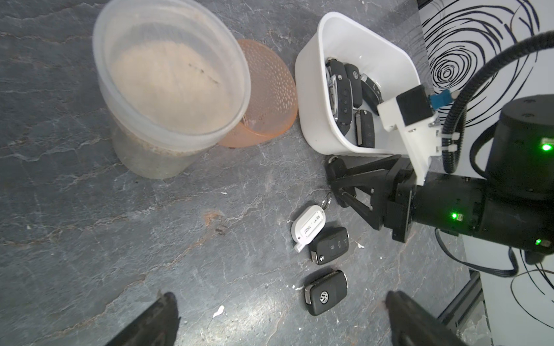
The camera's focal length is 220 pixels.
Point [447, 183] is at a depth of 22 cm.
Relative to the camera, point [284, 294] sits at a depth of 25 cm.
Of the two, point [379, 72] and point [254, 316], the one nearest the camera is point [254, 316].
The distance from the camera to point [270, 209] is 26 cm.
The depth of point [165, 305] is 9 cm.
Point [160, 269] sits 19 cm from the camera.
